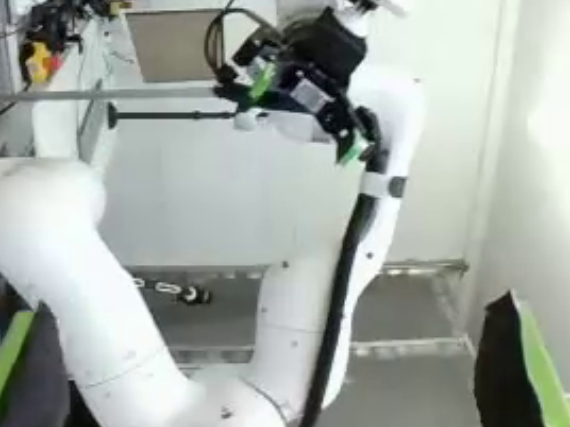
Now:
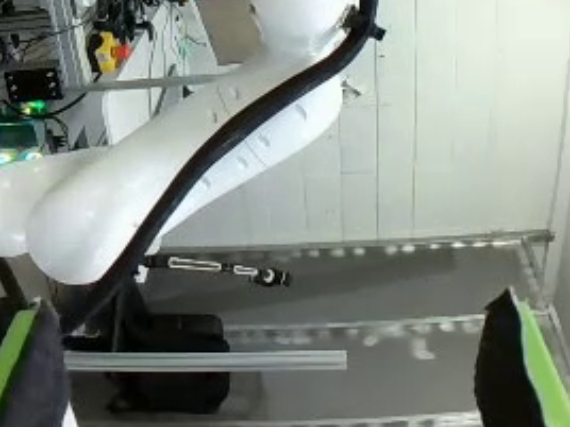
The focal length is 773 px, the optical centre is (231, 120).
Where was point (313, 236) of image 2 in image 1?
[230, 259]
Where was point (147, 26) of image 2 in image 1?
[78, 39]
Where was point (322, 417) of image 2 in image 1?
out of view
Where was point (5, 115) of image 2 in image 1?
out of view
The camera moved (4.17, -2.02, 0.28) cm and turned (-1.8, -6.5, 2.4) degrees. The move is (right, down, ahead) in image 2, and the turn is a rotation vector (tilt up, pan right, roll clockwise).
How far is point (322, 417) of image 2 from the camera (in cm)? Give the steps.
Match in image 1: out of view, so can't triangulate
Depth ≈ 329.0 cm
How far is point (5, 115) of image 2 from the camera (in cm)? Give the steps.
Match in image 1: out of view, so can't triangulate
Depth ≈ 252.2 cm
